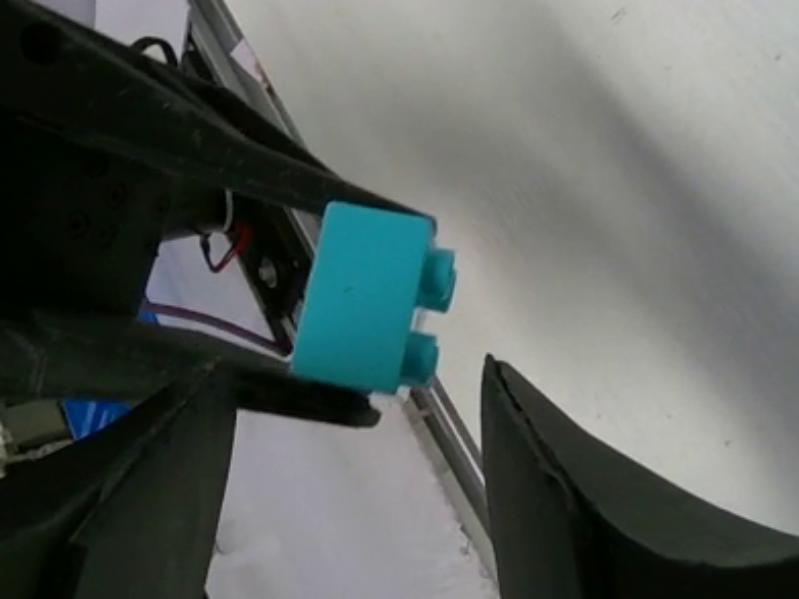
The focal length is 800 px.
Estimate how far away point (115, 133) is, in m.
0.149
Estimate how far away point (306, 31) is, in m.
0.435
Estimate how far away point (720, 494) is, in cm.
26.9
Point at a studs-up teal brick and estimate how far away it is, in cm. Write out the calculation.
Location: (380, 267)
Edges: (358, 389), (397, 212)
Apparent size = √((397 - 358)² + (389 - 212)²) = 181 px
Real size ≈ 3.2 cm
Depth = focal length × real size / apparent size = 800 × 3.2 / 181 = 14.1 cm
